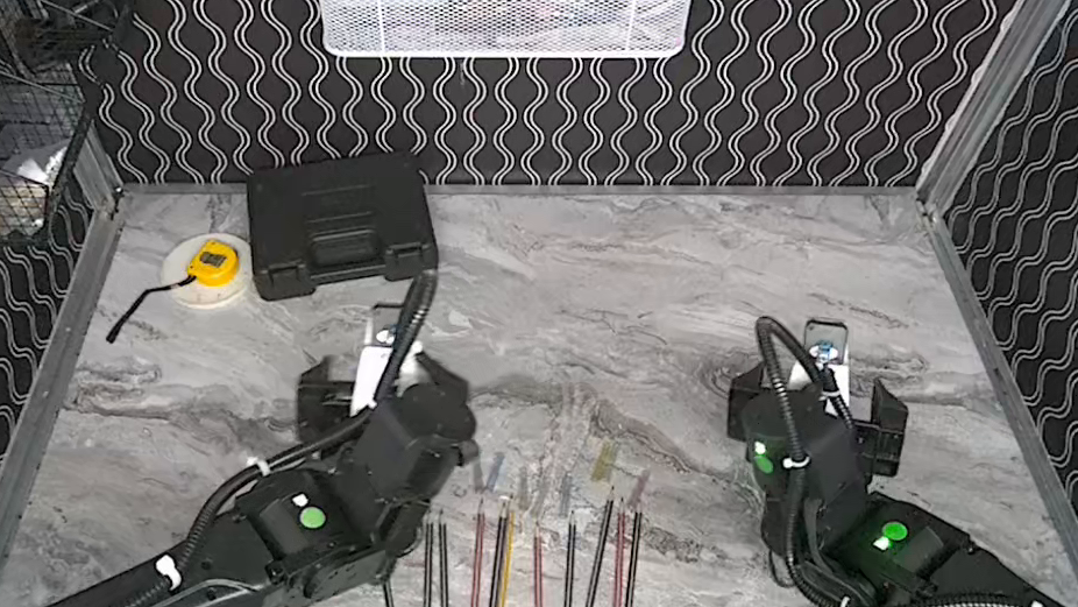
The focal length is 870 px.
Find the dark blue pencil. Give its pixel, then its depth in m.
(495, 583), 0.879 m
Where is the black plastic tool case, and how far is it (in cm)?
(310, 223), 111.8 cm
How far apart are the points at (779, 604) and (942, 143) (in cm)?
69.9
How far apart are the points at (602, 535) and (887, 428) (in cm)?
32.1
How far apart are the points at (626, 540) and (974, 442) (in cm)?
41.9
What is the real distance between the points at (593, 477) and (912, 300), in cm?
49.5
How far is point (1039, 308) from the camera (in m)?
1.035
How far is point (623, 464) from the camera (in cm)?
96.7
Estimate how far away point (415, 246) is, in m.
1.088
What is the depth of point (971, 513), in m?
0.927
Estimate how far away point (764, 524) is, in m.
0.648
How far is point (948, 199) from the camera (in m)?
1.248
